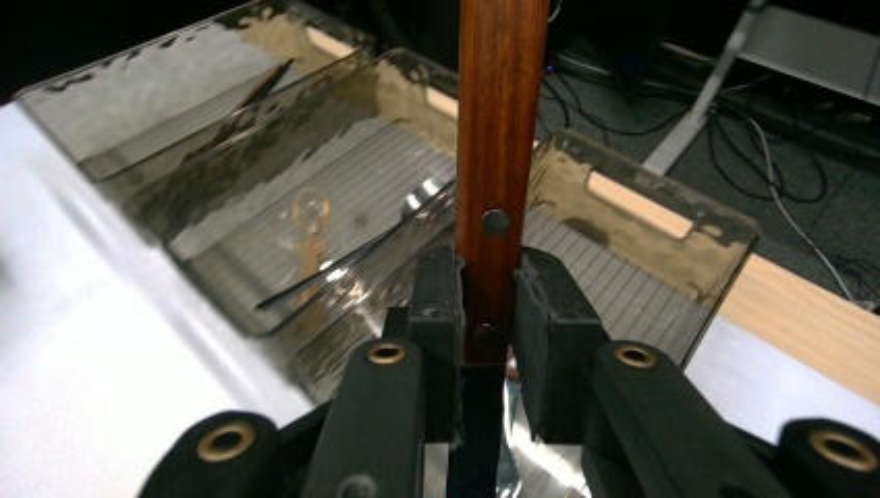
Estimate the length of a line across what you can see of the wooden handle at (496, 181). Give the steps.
Real size ≈ 1.3 cm
Endpoints: (457, 180), (525, 183)
Size in pixels = √((525 − 457)² + (183 − 180)²) = 68 px
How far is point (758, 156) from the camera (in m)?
1.447
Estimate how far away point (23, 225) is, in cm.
38.2
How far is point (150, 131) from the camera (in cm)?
45.2
